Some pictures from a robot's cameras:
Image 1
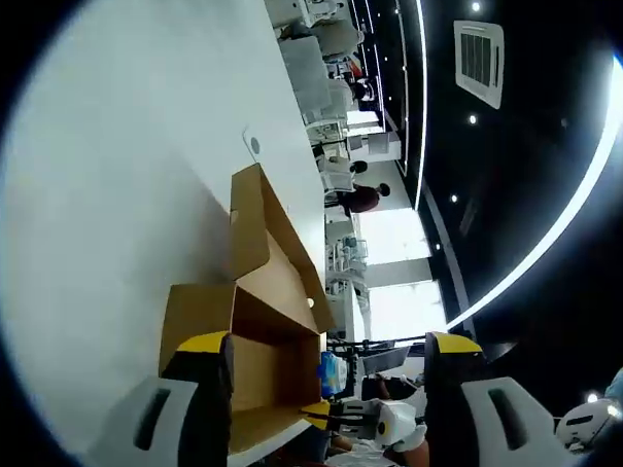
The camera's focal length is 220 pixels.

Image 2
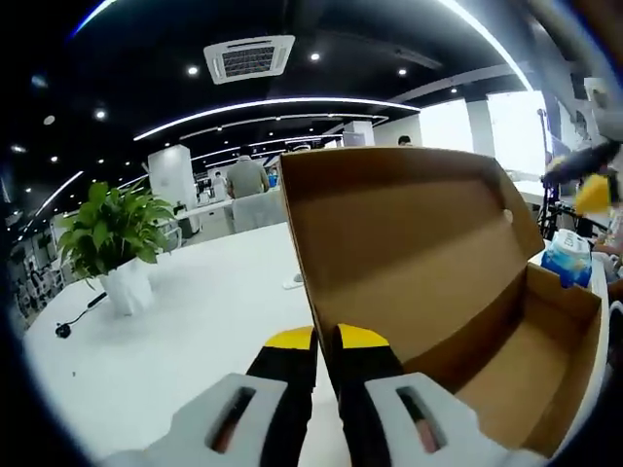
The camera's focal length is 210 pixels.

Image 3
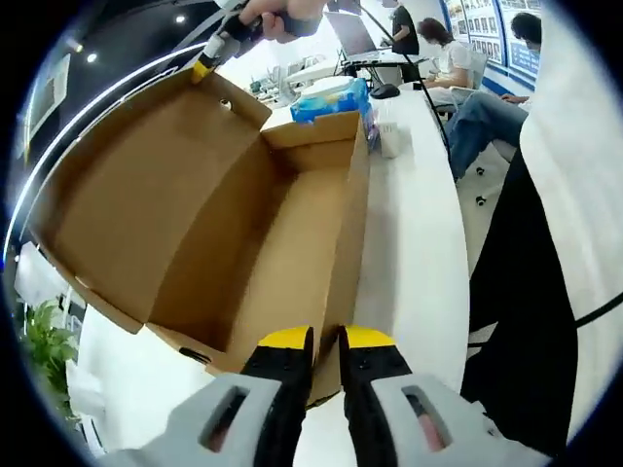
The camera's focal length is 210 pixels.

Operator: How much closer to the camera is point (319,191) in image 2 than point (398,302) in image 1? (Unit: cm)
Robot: 429.9 cm
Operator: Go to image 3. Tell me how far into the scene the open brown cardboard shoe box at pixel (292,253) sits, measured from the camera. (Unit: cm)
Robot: Roughly 22.9 cm
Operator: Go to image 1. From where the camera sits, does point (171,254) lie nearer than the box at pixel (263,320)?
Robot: Yes
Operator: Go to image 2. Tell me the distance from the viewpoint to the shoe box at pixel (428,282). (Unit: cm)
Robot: Roughly 14.9 cm
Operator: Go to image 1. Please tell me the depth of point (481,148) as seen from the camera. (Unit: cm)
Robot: Roughly 244.0 cm
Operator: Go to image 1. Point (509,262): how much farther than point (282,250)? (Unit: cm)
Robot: Roughly 183.5 cm
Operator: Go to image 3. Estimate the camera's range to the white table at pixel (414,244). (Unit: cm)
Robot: Roughly 19.8 cm
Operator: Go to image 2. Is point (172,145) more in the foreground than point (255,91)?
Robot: No
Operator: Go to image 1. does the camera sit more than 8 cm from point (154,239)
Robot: Yes
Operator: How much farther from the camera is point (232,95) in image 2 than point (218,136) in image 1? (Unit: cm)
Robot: 250.6 cm
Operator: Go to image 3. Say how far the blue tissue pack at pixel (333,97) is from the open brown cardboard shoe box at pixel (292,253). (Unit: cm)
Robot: Roughly 21.5 cm
